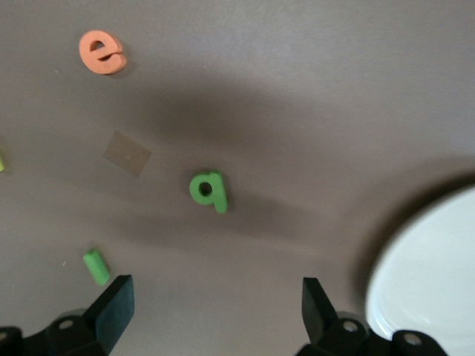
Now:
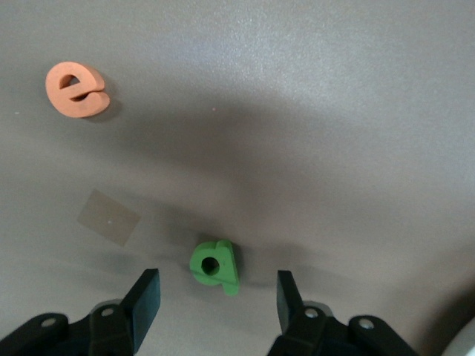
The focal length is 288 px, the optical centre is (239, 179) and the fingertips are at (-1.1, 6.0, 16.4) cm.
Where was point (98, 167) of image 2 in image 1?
[118, 114]
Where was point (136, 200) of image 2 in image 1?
[148, 139]
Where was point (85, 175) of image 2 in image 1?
[109, 120]
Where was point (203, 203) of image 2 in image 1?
[199, 141]
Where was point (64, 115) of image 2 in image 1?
[92, 72]
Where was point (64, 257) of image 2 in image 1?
[93, 187]
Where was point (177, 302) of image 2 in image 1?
[179, 220]
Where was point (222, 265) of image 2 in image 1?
[214, 188]
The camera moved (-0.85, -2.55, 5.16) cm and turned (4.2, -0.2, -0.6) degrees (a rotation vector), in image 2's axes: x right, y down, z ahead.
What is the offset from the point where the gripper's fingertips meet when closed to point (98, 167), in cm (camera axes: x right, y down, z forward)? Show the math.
Match in image 1: (118, 114)
Lens distortion: small
With the camera's turn undone = (118, 114) rotated by (-4.2, 0.2, 0.6) degrees = (121, 135)
Shift in y = 135 - 167 = -32 px
Pixels from centre = 135 - 179 = -44 px
Depth = (focal length · move down - pixels from centre · move ahead) / shift = (288 · (-2.55) - (-44) · 5.16) / (-32) = (-734.4 - (-227.04)) / (-32) = -507.36 / (-32) = 15.9 cm
Right of the camera = (x - centre x) · depth / focal length = (98 - 239) · 15.9 / 288 = -7.8 cm
Down from the camera = (y - centre y) · depth / focal length = (167 - 179) · 15.9 / 288 = -0.7 cm
From the fingertips = (right, down, depth) - fingertips = (-7.8, -0.7, 15.9) - (-1.1, 6.0, 16.4) = (-6.7, -6.7, -0.5) cm
Is that point where the fingertips would close? no
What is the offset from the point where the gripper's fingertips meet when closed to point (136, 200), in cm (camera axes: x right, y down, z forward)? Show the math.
Match in image 1: (148, 139)
Lens distortion: small
With the camera's turn undone = (148, 139) rotated by (-4.2, 0.2, 0.6) degrees = (150, 159)
Shift in y = 159 - 200 = -41 px
Pixels from centre = 159 - 179 = -20 px
Depth = (focal length · move down - pixels from centre · move ahead) / shift = (288 · (-2.55) - (-20) · 5.16) / (-41) = (-734.4 - (-103.2)) / (-41) = -631.2 / (-41) = 15.4 cm
Right of the camera = (x - centre x) · depth / focal length = (136 - 239) · 15.4 / 288 = -5.5 cm
Down from the camera = (y - centre y) · depth / focal length = (200 - 179) · 15.4 / 288 = 1.1 cm
From the fingertips = (right, down, depth) - fingertips = (-5.5, 1.1, 15.4) - (-1.1, 6.0, 16.4) = (-4.4, -4.9, -1.0) cm
Is that point where the fingertips would close? no
